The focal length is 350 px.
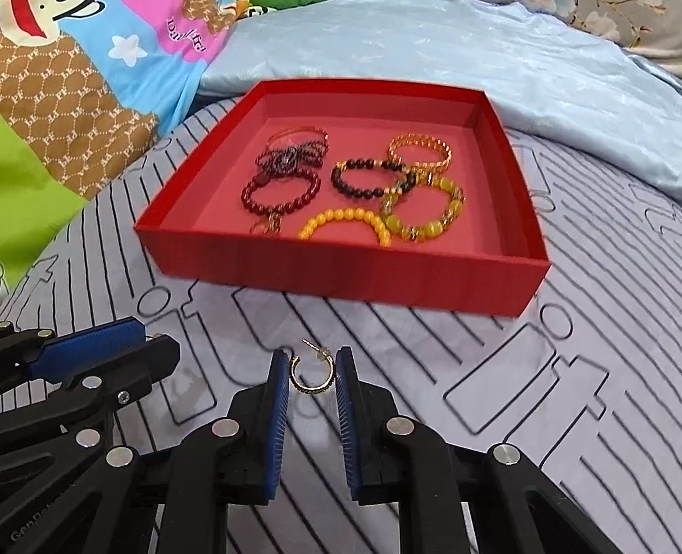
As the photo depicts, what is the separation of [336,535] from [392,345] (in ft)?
0.34

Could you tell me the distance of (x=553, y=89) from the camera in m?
0.35

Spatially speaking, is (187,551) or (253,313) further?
(253,313)

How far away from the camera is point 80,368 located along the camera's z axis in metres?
0.09

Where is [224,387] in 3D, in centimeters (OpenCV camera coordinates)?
(-6.3, 6.1, 17.6)

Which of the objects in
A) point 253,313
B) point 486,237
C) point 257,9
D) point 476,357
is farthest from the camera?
point 257,9

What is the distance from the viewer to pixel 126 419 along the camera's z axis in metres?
0.16

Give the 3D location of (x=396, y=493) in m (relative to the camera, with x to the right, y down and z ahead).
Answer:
(0.013, 0.048, 0.066)

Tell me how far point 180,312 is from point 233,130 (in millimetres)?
182

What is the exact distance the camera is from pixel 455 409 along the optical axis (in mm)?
163

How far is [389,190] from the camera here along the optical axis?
0.25 metres

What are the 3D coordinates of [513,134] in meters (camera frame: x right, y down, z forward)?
(0.191, -0.153, 0.323)

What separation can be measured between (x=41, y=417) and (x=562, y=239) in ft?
1.01

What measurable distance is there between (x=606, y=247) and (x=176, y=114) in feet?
1.68

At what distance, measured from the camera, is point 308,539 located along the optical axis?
0.13 m

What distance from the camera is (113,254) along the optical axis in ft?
0.80

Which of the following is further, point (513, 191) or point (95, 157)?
point (95, 157)

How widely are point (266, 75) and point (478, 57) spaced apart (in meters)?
0.31

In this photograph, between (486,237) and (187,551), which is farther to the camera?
(486,237)

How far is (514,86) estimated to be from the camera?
0.34m

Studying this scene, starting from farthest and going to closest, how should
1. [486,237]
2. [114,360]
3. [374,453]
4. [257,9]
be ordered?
[257,9] > [486,237] > [114,360] > [374,453]

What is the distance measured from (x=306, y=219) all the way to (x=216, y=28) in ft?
1.78

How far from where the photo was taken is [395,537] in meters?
0.13
